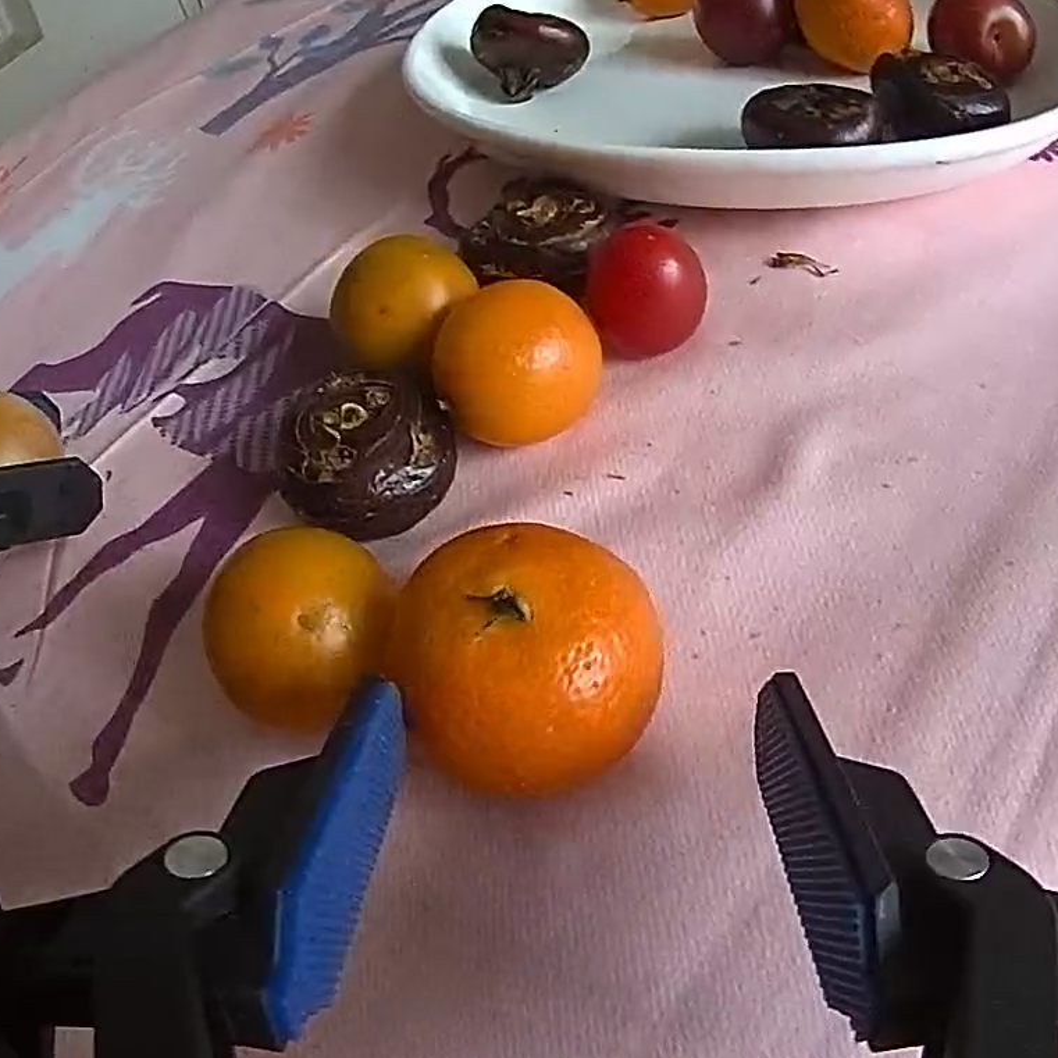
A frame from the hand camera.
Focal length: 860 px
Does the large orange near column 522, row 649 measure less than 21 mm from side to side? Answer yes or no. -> no
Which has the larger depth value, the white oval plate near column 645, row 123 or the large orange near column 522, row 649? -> the white oval plate
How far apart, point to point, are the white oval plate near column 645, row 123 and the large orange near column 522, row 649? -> 215 mm
